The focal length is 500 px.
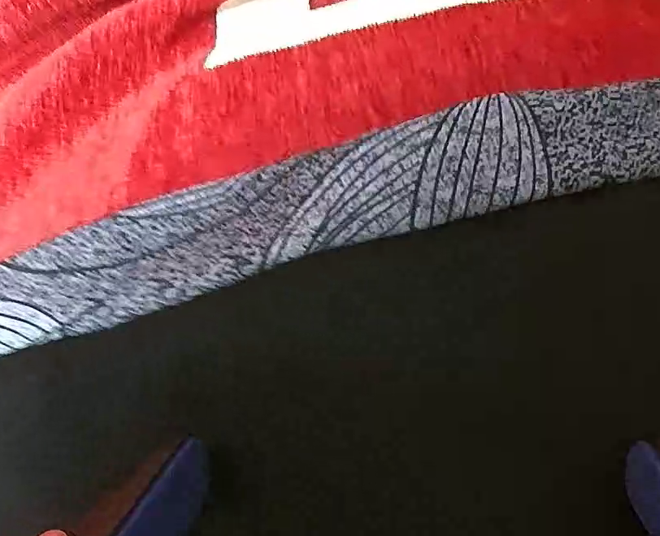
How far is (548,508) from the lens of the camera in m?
0.096

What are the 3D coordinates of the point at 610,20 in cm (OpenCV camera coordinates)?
(11.6, -11.0, 17.3)

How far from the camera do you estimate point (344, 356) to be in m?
0.122

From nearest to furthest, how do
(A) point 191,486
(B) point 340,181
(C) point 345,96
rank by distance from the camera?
(A) point 191,486
(B) point 340,181
(C) point 345,96

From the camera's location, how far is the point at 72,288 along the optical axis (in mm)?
142

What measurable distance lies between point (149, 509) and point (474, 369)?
0.262ft

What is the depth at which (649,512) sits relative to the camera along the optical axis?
0.259 feet

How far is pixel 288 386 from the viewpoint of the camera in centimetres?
12.2

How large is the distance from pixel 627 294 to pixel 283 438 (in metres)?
0.095

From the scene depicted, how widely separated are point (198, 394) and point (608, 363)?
0.344 feet

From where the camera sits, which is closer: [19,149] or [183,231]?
[183,231]

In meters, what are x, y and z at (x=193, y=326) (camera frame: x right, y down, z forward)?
(-0.038, 0.016, 0.135)

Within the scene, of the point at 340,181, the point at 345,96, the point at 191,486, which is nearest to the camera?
the point at 191,486

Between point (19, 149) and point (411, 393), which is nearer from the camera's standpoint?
point (411, 393)

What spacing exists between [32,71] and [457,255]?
0.210m

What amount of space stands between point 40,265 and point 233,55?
0.375 ft

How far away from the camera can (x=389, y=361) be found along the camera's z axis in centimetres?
12.0

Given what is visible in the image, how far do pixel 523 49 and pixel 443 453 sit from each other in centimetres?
15.0

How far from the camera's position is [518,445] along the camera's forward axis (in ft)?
0.343

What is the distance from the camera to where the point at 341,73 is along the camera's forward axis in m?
0.180

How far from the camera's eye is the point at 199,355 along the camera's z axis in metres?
0.131

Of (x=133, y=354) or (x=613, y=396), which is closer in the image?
(x=613, y=396)

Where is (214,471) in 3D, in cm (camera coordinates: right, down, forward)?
(-3.1, 5.0, 11.7)
